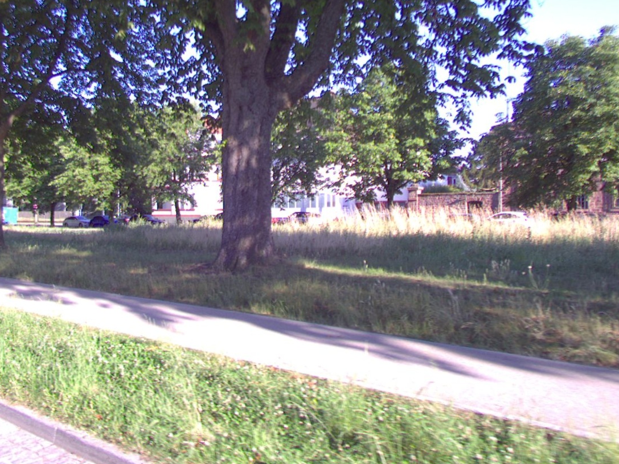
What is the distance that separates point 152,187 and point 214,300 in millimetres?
37970

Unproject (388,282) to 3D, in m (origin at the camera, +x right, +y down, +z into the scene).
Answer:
(1.44, 0.90, 10.86)

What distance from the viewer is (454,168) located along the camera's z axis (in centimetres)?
3465

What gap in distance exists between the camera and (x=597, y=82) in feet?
93.6

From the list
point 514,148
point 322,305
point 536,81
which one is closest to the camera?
point 322,305

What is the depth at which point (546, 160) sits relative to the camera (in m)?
29.6

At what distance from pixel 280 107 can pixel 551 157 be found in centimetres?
2287

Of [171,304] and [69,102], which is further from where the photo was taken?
[69,102]

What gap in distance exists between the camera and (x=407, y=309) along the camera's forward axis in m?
7.81

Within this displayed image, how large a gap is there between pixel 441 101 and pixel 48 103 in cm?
1243

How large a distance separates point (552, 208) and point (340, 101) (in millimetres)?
17072

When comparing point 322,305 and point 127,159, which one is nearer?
point 322,305

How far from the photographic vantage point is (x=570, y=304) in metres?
8.41

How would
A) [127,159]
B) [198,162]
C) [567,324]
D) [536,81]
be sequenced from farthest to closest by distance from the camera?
[198,162]
[127,159]
[536,81]
[567,324]

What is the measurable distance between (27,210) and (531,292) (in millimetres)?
58619

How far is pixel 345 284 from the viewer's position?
33.0 ft

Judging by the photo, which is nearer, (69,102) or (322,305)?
(322,305)

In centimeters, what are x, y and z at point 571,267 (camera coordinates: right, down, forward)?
(551, 72, 1289)

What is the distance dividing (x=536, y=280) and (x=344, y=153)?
2362 cm

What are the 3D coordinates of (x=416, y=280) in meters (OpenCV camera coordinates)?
(1.97, 0.87, 10.98)

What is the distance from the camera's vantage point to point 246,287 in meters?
9.88

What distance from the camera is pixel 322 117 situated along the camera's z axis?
1750 centimetres

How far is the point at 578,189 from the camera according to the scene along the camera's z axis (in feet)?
92.2
